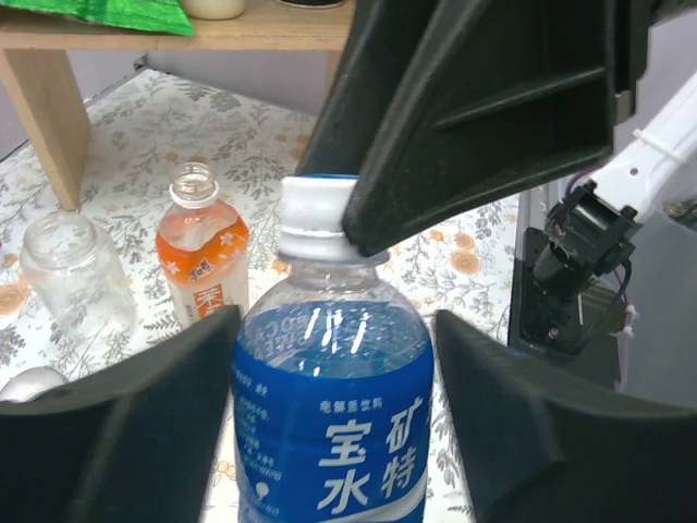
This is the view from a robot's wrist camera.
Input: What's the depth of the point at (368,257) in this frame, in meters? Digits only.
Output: 0.109
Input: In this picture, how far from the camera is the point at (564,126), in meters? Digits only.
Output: 0.122
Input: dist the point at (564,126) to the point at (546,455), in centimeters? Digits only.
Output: 9.3
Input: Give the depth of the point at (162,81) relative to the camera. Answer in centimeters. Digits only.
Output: 77.1
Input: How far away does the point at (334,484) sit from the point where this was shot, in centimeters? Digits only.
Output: 10.5
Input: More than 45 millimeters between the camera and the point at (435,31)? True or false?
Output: true
